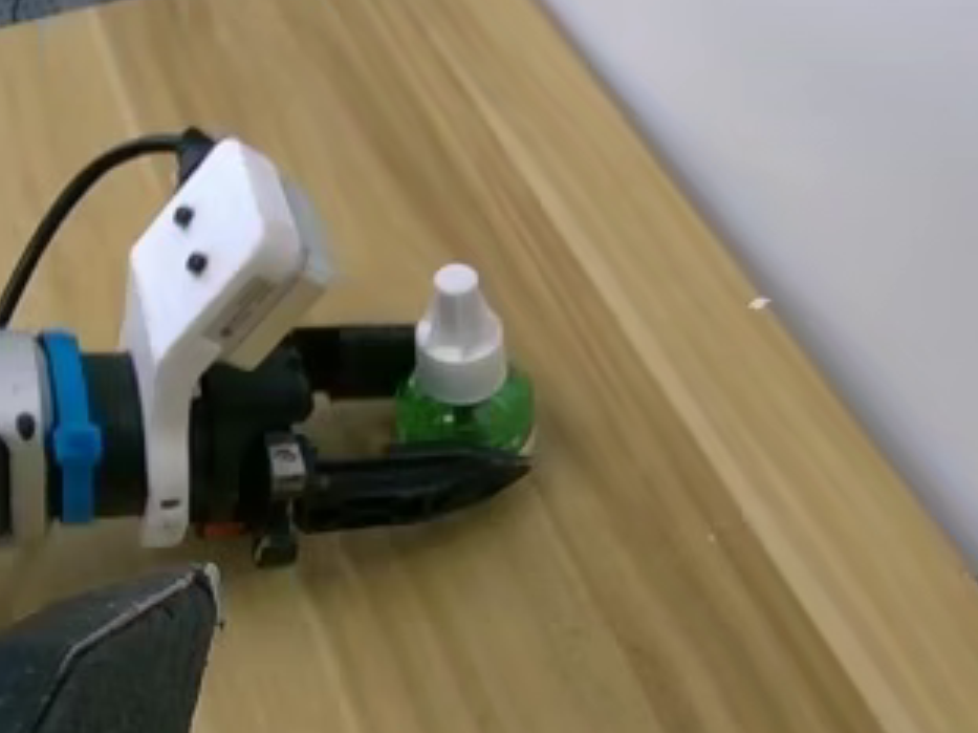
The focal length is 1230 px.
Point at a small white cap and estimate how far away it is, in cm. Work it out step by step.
Pixel: (460, 338)
Edge pixels: (460, 265), (460, 404)
Apparent size = 404 - 265 = 139 px
Physical size ~ 4.4 cm
Distance = focal length * physical size / apparent size = 1230 * 4.4 / 139 = 38.9 cm
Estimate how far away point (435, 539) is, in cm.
37.9
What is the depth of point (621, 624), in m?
0.363
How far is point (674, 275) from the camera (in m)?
0.453
